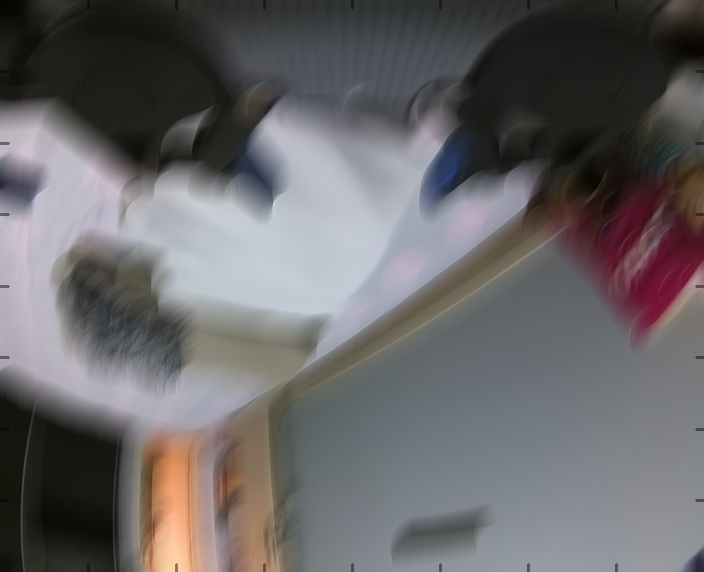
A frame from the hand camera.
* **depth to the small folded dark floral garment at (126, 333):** 0.44 m
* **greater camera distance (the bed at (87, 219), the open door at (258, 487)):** the open door
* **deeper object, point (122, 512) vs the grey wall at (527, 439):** point (122, 512)
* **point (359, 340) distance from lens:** 1.54 m
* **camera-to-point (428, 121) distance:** 0.36 m
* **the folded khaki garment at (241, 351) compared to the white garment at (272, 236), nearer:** the white garment
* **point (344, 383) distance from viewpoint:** 1.60 m
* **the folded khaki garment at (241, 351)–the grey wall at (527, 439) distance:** 0.94 m
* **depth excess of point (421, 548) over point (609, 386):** 0.18 m
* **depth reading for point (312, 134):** 0.25 m
